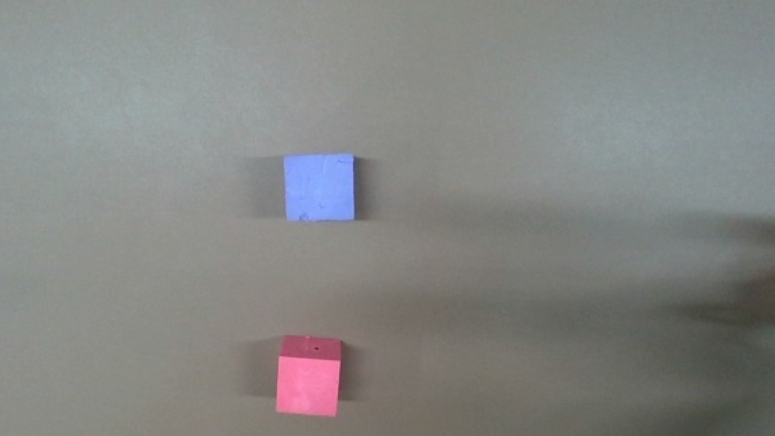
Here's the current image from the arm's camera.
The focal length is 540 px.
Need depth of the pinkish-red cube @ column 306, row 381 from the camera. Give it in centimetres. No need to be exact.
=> 52 centimetres or so.
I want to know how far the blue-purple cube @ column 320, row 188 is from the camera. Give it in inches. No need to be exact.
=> It's about 19 inches away.
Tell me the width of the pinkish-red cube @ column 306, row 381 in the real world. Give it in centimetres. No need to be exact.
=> Maybe 6 centimetres.
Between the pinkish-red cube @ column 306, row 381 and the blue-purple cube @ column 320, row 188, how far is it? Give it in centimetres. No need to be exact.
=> About 19 centimetres, straight-line.
